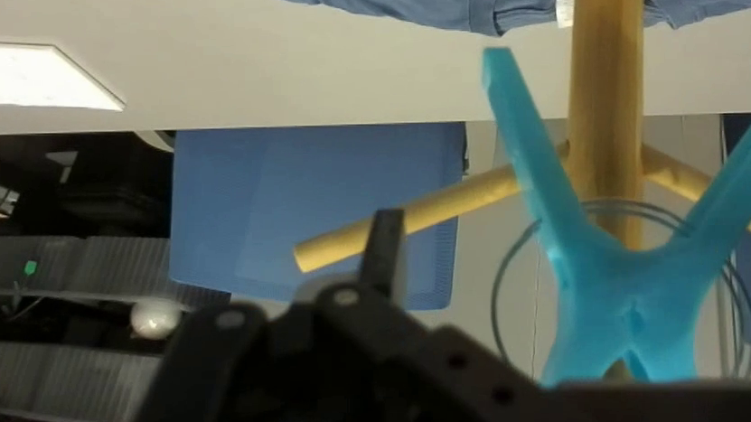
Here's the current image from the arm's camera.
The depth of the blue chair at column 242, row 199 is 1011 mm.
